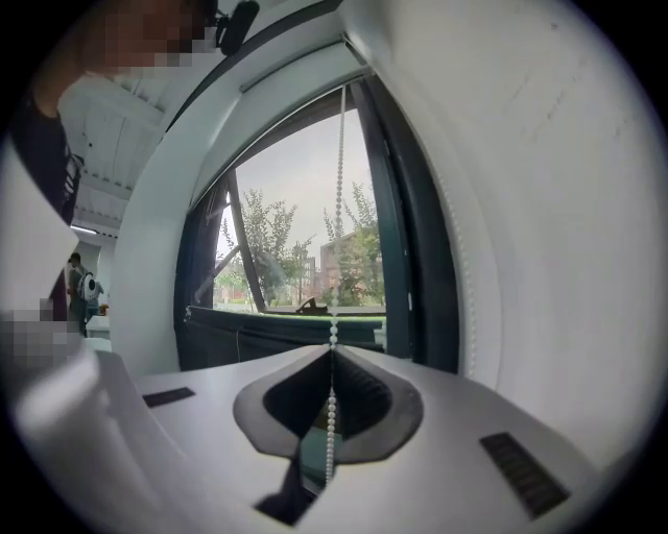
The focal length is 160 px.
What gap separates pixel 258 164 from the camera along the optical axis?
1.978 feet

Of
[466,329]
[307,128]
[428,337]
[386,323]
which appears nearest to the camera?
[466,329]

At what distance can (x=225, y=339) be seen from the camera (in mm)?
318

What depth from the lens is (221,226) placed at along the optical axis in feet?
2.051

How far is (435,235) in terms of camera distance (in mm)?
163

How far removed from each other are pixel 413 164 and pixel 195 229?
73.5 cm

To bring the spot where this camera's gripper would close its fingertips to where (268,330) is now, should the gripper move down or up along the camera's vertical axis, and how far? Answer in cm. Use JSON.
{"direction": "down", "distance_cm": 6.7}

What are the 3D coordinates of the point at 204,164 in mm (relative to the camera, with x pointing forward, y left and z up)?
(532, 622, 484)

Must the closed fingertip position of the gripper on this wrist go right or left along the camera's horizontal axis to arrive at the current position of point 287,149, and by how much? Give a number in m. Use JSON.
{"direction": "left", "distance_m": 0.191}

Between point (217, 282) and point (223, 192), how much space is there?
1.407 ft

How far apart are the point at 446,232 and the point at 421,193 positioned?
6.0 centimetres

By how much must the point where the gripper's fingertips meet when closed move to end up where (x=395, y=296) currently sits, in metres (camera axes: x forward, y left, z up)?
(0.095, -0.086, 0.013)

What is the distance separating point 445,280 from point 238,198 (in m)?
0.848

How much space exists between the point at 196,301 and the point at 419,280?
0.712 metres

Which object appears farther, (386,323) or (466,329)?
(386,323)

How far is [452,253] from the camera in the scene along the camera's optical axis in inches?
5.95

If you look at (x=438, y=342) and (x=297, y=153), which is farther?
(x=297, y=153)

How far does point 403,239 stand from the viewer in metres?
0.212

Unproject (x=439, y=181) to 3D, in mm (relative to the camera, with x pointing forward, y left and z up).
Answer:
(157, -125, 103)

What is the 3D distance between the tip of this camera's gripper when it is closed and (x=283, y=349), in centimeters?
18.8

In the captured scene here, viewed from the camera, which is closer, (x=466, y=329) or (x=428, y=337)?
(x=466, y=329)

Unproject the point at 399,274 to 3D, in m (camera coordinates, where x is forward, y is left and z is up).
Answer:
(0.204, -0.085, -0.011)

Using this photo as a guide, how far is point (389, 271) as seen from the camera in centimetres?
20.9

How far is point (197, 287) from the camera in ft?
1.619

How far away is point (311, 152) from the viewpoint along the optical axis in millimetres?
496

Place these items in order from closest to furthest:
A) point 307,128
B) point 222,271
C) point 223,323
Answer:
point 223,323, point 307,128, point 222,271

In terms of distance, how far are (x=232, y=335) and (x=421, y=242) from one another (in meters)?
0.409
